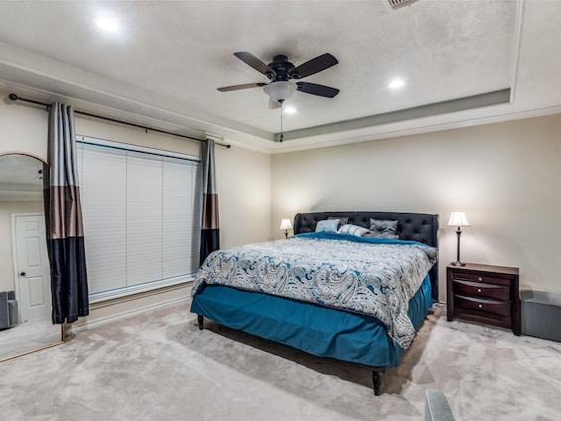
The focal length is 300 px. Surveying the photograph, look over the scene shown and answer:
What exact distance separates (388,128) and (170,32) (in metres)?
3.10

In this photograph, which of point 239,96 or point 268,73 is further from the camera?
point 239,96

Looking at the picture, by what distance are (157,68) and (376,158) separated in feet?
10.7

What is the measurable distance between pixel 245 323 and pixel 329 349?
0.84 m

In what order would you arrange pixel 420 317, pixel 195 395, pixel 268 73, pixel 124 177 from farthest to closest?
pixel 124 177 > pixel 420 317 > pixel 268 73 > pixel 195 395

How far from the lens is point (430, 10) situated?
6.56ft

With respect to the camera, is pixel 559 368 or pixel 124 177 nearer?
pixel 559 368

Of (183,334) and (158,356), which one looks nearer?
(158,356)

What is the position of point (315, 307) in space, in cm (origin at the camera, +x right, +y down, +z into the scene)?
(28, 78, 245)

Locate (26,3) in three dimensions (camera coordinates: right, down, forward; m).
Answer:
(-1.62, -1.32, 1.87)

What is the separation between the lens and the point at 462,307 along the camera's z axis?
3449mm

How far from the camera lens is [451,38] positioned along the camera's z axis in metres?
2.33

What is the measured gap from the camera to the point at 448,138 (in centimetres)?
410

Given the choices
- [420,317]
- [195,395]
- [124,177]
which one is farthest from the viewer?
[124,177]

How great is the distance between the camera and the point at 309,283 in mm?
2482

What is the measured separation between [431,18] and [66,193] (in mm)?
3451

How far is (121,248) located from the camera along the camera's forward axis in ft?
11.8

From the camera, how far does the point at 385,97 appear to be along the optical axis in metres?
3.55

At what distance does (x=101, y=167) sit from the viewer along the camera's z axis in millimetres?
3400

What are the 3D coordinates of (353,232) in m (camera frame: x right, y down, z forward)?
(1.01, 0.30, 4.25)

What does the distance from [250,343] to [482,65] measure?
3.32 metres

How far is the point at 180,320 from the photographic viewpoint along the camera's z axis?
3471 millimetres

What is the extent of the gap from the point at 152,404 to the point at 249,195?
372 cm
